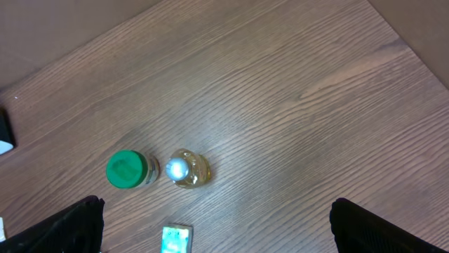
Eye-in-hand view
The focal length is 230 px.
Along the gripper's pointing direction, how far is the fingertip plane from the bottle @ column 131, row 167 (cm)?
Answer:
~25.0 cm
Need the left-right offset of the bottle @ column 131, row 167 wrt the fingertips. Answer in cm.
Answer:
left by 15.7 cm
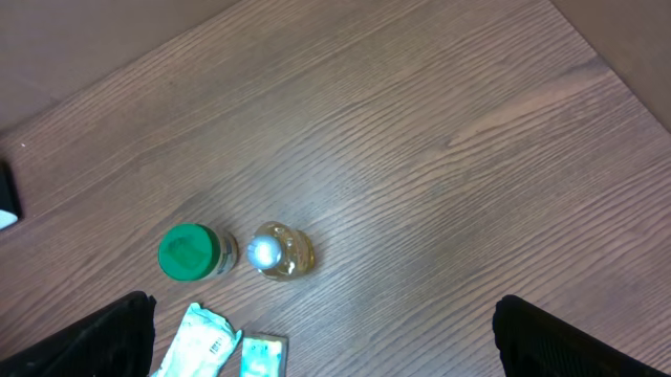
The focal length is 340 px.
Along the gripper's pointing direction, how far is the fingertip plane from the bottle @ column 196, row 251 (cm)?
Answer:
~24.8 cm
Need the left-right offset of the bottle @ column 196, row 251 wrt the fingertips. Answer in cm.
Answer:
left by 15.6 cm
